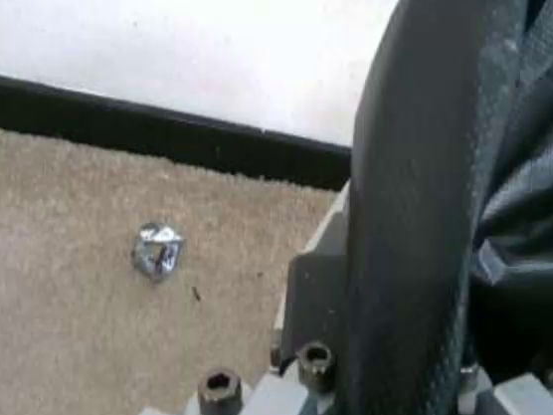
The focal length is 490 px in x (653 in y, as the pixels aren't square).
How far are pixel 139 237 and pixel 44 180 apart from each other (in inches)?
4.73

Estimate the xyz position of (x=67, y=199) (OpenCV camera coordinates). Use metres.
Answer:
(-0.228, -0.006, 0.557)

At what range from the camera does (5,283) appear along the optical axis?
0.495 meters

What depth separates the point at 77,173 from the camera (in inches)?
22.70

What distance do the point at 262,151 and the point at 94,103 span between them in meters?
0.192

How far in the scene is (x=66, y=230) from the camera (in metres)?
0.537

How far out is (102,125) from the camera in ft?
1.923

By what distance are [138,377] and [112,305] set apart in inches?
2.64

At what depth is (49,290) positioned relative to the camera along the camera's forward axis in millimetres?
498

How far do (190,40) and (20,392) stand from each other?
300 millimetres

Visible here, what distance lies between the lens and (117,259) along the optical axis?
0.529 metres

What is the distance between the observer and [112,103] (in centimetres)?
57.4

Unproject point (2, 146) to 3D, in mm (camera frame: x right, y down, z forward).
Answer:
(-305, -50, 576)

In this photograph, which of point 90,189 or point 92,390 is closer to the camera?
point 92,390

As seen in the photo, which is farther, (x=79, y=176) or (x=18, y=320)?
(x=79, y=176)

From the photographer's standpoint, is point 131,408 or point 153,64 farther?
point 153,64

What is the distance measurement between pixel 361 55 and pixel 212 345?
0.911ft

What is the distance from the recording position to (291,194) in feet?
2.044

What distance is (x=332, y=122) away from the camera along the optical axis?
0.584 metres

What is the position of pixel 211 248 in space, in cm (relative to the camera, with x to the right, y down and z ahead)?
(-7.2, 3.5, 55.9)

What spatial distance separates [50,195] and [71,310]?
11.6 centimetres
